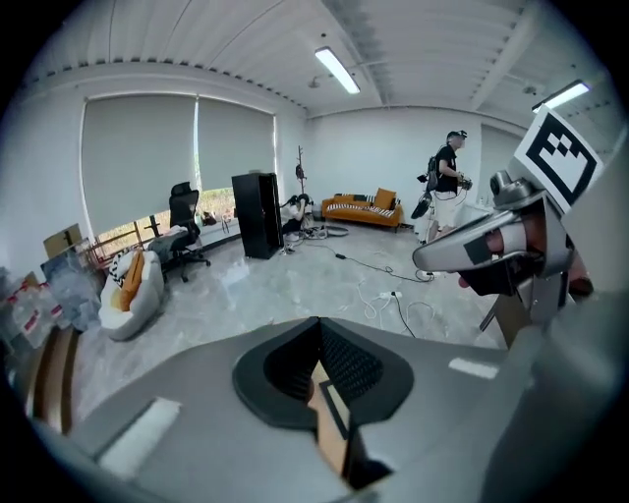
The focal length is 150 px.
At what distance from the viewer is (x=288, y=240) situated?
2.346 m

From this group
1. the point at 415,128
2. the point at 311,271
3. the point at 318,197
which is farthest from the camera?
the point at 318,197

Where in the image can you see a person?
[447, 181]

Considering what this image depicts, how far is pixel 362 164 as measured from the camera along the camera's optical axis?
293.3 cm

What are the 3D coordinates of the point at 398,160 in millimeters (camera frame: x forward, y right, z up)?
(2540, 1704, 1804)

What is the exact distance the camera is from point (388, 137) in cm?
243.1

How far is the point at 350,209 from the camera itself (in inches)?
116.57

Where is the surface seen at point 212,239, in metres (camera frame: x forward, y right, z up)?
(2.107, -1.658, 0.146)

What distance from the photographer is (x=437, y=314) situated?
0.921m

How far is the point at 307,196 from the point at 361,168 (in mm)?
1705

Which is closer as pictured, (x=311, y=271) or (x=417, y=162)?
(x=311, y=271)

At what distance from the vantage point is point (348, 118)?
263.2 centimetres

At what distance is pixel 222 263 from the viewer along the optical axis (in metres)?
1.718

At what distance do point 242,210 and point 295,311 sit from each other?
4.166 ft

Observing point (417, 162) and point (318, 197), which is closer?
point (417, 162)

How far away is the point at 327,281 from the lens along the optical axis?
1410mm

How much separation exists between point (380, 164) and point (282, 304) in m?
3.213

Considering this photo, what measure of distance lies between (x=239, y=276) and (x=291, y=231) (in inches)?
44.72
